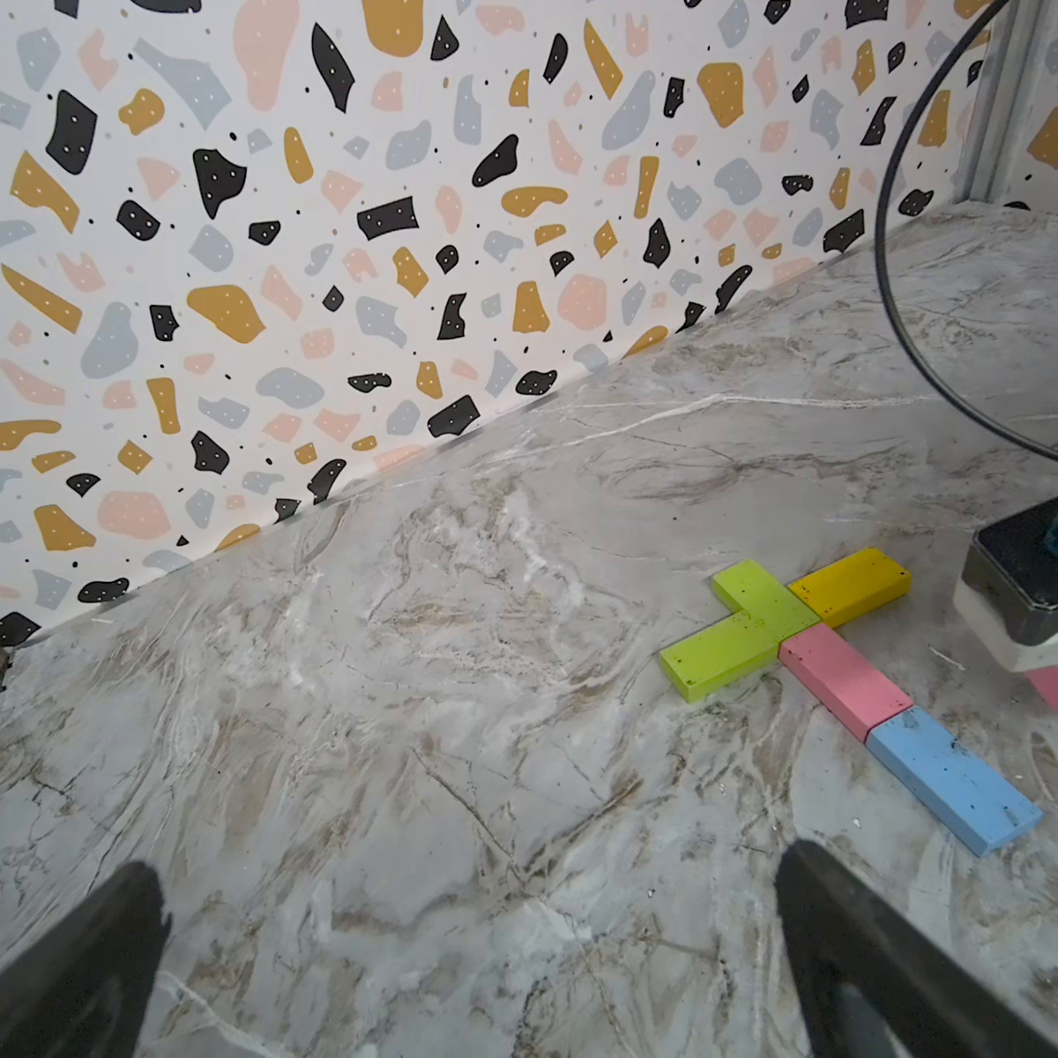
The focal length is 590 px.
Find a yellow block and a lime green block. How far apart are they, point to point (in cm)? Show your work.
Yellow block: pixel (868, 578), depth: about 35.5 cm
Lime green block: pixel (733, 648), depth: about 34.4 cm
Difference in the image plane: about 9.4 cm
Depth difference = 35.5 - 34.4 = 1.1 cm
Distance = sqrt(difference in the image plane^2 + depth difference^2) = sqrt(9.4^2 + 1.1^2) = 9.5 cm
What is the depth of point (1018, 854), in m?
0.257
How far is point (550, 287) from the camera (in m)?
0.583
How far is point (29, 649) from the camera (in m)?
0.551
